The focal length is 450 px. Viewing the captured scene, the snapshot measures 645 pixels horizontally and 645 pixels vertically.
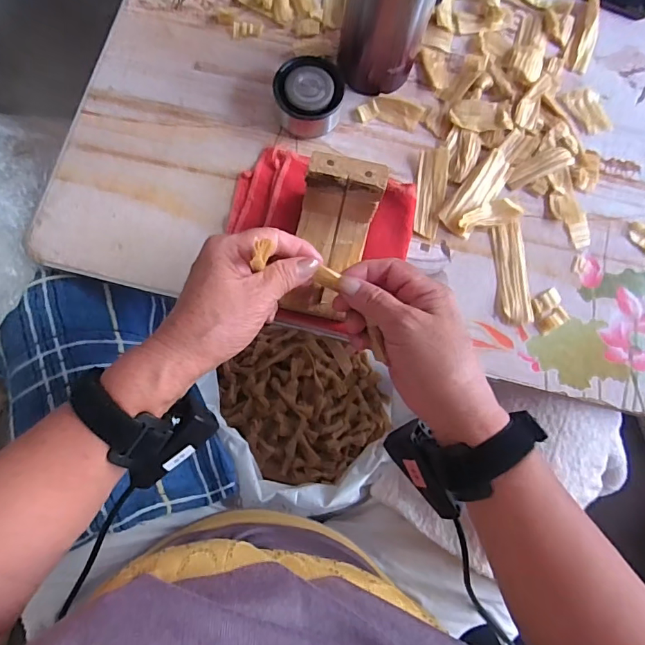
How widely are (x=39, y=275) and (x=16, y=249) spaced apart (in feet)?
0.09

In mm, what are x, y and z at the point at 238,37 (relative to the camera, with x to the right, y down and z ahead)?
(-88, -293, 461)

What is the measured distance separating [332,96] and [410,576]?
441mm

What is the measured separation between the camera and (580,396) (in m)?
0.41

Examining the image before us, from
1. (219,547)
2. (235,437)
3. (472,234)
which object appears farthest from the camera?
(235,437)

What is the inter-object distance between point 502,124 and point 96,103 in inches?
15.47

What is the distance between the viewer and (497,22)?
479 millimetres

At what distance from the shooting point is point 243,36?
1.512 feet

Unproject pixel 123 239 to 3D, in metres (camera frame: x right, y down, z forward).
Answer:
(-0.183, -0.076, 0.403)

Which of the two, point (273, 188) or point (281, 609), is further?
point (273, 188)

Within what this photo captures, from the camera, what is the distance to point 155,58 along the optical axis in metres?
0.45

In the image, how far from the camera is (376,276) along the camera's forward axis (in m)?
0.33

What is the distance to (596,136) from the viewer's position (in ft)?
1.54

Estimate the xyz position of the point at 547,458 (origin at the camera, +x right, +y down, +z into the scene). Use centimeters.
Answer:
(19.7, 12.0, 41.3)

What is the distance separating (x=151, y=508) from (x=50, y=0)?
129.8cm

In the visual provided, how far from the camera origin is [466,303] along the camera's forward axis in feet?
1.38

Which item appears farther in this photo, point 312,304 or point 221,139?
point 221,139

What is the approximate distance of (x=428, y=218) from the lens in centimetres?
42.8

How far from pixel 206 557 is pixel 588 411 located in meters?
0.35

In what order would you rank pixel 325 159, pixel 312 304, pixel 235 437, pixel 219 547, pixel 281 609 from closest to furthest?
pixel 281 609 → pixel 219 547 → pixel 325 159 → pixel 312 304 → pixel 235 437

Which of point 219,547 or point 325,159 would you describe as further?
point 325,159

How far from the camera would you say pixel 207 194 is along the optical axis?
1.371 ft

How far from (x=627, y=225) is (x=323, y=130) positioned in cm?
30.0
